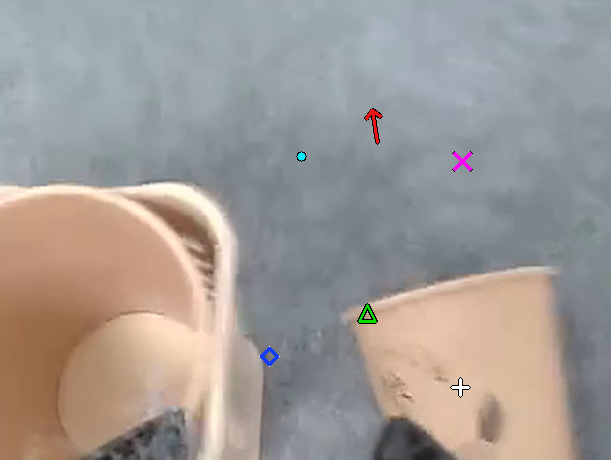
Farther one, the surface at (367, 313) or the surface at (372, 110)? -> the surface at (372, 110)
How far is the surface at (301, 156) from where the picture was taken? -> ~0.369 m
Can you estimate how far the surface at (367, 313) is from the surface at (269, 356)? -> ~0.066 m
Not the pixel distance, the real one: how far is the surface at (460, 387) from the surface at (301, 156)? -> ~0.136 m
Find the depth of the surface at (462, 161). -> ~0.365 m
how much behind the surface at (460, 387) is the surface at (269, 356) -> ~0.066 m
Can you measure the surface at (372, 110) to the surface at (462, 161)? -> ~0.045 m
